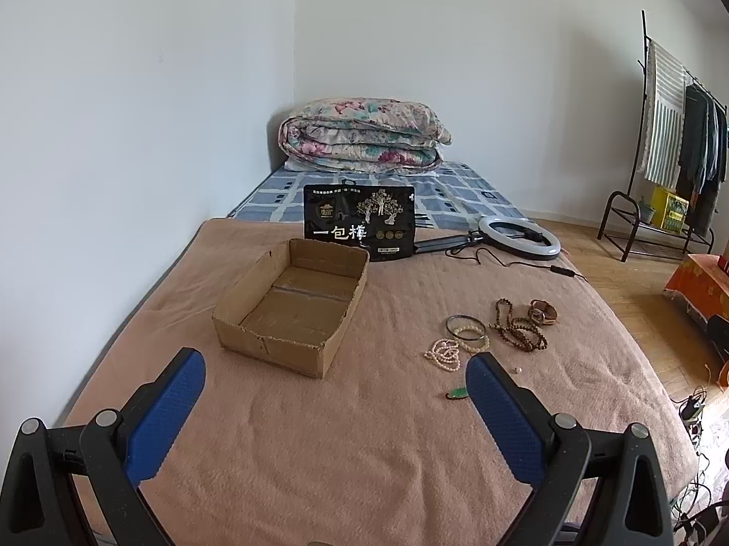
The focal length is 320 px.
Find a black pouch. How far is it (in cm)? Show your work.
Position in the image: (360, 224)
Edge pixels: (304, 221), (415, 224)
Span in the image = sqrt((415 - 304)^2 + (224 - 221)^2) = 111 px
Real span ≈ 23.2 cm
Depth = focal length * real span / span in the image = 320 * 23.2 / 111 = 66.9 cm
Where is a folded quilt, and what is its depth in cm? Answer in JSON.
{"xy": [363, 133], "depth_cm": 123.8}
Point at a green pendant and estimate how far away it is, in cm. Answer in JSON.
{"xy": [457, 393], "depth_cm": 35.5}
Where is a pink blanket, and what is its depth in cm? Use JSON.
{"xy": [332, 451], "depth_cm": 29.6}
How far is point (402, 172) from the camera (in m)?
1.306
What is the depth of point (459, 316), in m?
0.490
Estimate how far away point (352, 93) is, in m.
1.559
